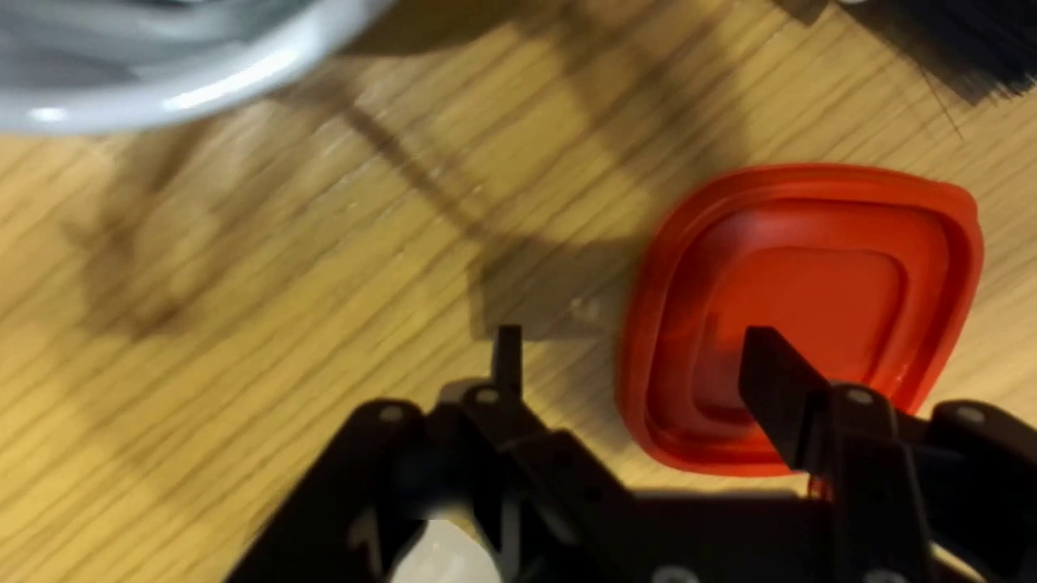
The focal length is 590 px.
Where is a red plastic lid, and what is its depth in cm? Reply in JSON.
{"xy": [818, 300], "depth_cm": 19.8}
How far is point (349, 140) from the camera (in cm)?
15.9
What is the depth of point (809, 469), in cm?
13.1
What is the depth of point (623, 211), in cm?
17.8
